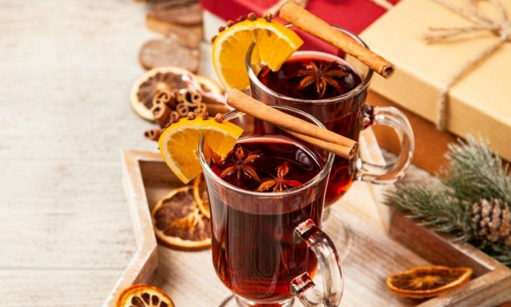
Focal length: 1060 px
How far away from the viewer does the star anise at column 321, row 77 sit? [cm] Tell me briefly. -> Roughly 68.3 centimeters.
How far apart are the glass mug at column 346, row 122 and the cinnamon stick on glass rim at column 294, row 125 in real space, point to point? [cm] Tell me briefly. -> Best guess: 7.0 centimeters.
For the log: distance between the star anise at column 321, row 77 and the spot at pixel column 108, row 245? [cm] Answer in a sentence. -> It's about 19.9 centimeters.
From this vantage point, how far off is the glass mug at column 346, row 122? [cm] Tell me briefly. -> About 66.3 centimeters.
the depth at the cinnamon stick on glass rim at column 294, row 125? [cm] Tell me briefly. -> Close to 60.2 centimeters.
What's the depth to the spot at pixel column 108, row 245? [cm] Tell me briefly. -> Roughly 75.3 centimeters.
